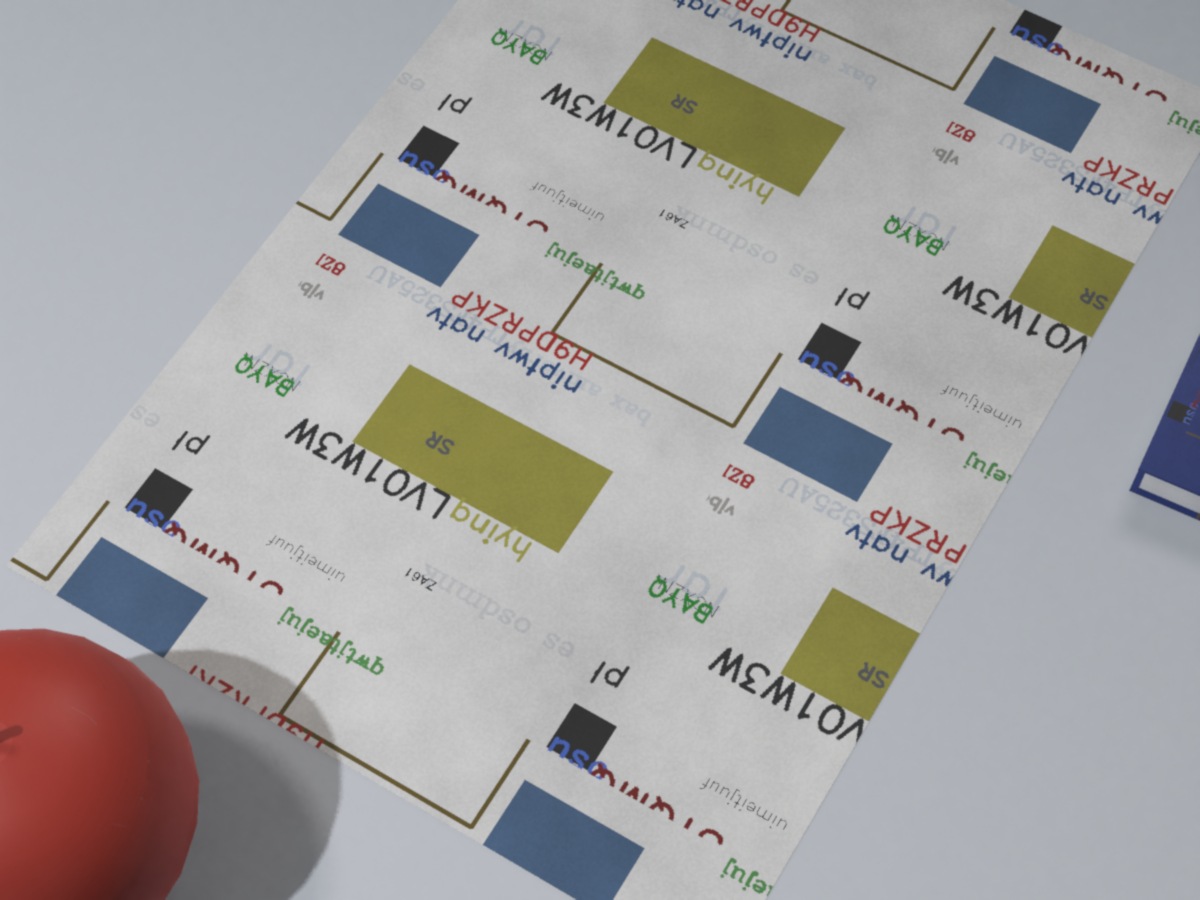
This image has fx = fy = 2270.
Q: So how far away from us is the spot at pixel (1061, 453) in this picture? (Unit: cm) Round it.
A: about 60cm
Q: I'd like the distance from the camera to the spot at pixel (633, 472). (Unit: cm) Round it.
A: about 60cm
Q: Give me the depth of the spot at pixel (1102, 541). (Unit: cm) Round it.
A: about 59cm
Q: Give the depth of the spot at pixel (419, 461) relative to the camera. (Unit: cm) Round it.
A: about 60cm
